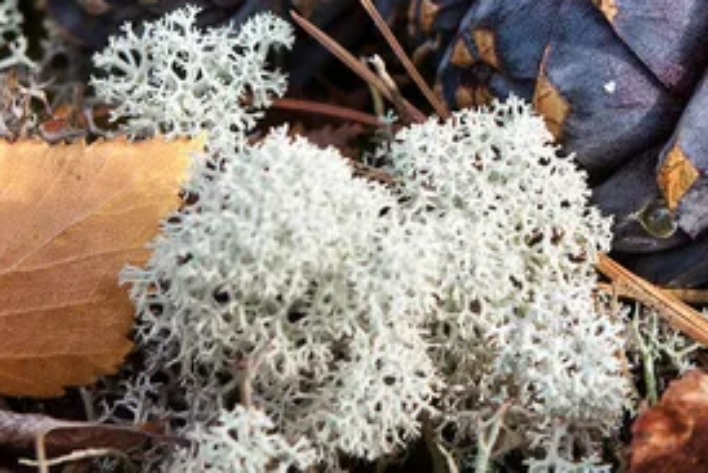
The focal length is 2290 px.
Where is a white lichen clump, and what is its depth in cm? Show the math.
Location: (512, 280)
Endpoints: (466, 112), (559, 445)
Span in the image = √((559 − 466)² + (445 − 112)²) = 346 px
Physical span ≈ 3.0 cm
Depth = focal length × physical span / span in the image = 2290 × 3.0 / 346 = 19.9 cm
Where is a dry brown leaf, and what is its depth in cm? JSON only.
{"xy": [19, 259], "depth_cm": 20.1}
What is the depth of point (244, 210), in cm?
19.1
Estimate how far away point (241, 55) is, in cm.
21.5
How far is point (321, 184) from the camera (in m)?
0.192
